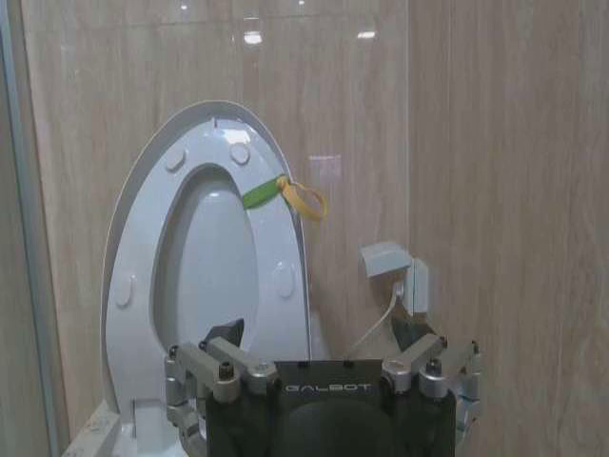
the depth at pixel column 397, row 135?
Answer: Approximately 876 millimetres.
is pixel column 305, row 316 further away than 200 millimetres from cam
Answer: Yes
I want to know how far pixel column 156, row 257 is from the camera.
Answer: I'd say 565 millimetres.
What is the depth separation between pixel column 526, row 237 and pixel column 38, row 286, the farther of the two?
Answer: Something like 454 millimetres.
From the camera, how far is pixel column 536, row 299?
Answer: The depth is 403 millimetres.
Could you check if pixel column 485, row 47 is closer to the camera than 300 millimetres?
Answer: No
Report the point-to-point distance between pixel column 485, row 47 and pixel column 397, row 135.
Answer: Just about 372 millimetres.
